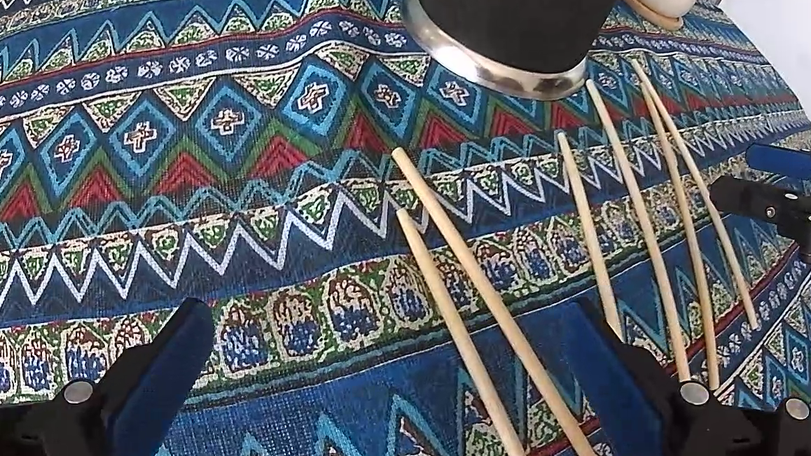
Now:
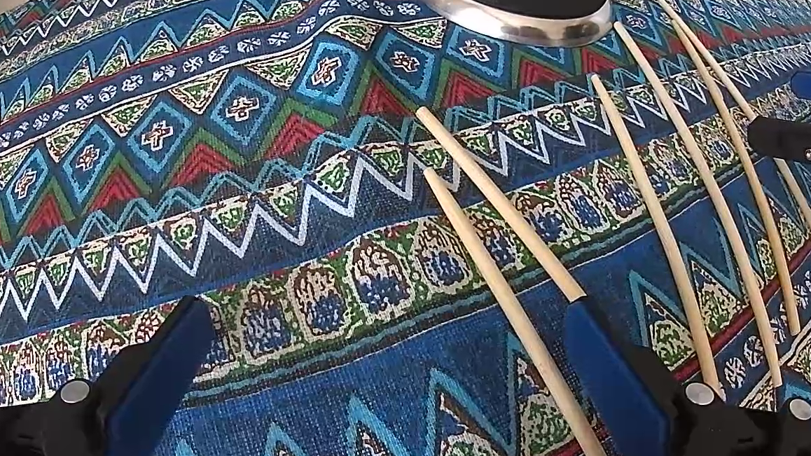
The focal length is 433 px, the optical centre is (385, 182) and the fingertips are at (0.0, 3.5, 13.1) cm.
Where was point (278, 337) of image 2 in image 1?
[256, 354]
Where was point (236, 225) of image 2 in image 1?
[217, 242]
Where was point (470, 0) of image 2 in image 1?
[454, 39]
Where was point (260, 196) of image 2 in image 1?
[241, 216]
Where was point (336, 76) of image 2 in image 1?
[323, 104]
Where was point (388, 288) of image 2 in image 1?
[359, 320]
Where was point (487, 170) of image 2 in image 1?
[452, 216]
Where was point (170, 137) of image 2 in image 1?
[153, 141]
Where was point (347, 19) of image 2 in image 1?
[337, 44]
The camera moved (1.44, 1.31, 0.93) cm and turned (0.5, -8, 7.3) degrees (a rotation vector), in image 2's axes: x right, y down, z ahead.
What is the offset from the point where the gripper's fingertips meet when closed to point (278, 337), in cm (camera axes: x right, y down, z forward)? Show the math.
Same point in image 1: (256, 354)
Lens distortion: large, but it has little effect on this depth
With the camera's turn undone = (256, 354) rotated by (-0.5, 8, -7.3) degrees = (341, 364)
Parallax in x = 341 − 278 = 63 px
Pixels from centre = 341 − 385 = -44 px
Depth = (focal length × move right − pixels from centre × move ahead) / parallax = (433 × 1.44 − (-44) × 0.93) / 63 = (623.52 − (-40.92)) / 63 = 664.44 / 63 = 10.5 cm
Right of the camera ≈ -2.8 cm
Down from the camera ≈ 4.0 cm
From the fingertips = (right, down, depth) − fingertips = (-2.8, 4.0, 10.5) − (0.0, 3.5, 13.1) = (-2.8, 0.5, -2.6) cm
Between the fingers? maybe
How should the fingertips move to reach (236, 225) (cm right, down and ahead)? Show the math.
Same point in image 1: (217, 242)
Lens distortion: small
With the camera's turn undone = (217, 242) rotated by (-0.5, 8, -7.3) degrees = (292, 260)
Parallax in x = 292 − 236 = 56 px
Pixels from centre = 292 − 385 = -93 px
Depth = (focal length × move right − pixels from centre × move ahead) / parallax = (433 × 1.44 − (-93) × 0.93) / 56 = (623.52 − (-86.49)) / 56 = 710.01 / 56 = 12.7 cm
Right of the camera ≈ -4.6 cm
Down from the camera ≈ 1.3 cm
From the fingertips = (right, down, depth) − fingertips = (-4.6, 1.3, 12.7) − (0.0, 3.5, 13.1) = (-4.6, -2.2, -0.4) cm
Between the fingers? no
